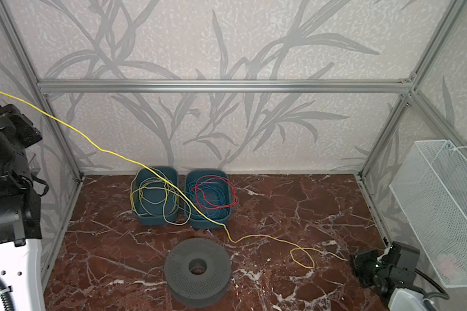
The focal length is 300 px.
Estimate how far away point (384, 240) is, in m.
1.058
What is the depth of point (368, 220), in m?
1.096
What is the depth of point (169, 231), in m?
1.059
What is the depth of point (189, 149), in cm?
118.4
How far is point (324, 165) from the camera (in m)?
1.271
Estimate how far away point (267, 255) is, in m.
1.001
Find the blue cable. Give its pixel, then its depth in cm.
(211, 197), 116.5 cm
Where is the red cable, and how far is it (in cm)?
(198, 189), 106.3 cm
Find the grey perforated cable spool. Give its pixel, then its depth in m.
(197, 270), 0.960 m
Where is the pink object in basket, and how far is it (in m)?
(445, 262), 0.747 m
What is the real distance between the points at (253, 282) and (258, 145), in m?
0.542
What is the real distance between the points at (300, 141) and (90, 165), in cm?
85.1
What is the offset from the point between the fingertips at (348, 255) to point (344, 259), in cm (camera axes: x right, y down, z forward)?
-1.7, 0.9, -1.1
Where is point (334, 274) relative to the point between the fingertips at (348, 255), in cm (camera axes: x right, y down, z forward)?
-1.9, 6.9, 5.7
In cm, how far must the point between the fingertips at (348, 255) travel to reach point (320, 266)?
10.2
